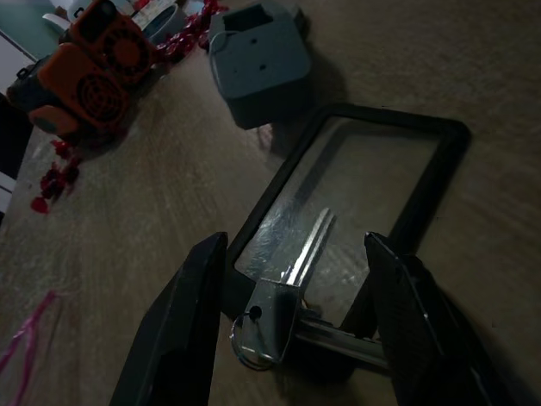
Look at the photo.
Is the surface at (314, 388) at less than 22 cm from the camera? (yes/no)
Yes
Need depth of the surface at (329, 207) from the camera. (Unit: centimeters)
15
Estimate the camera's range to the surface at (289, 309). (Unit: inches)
4
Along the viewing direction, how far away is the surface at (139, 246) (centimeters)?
22
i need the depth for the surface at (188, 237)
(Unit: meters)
0.19
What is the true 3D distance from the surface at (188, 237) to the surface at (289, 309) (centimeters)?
10
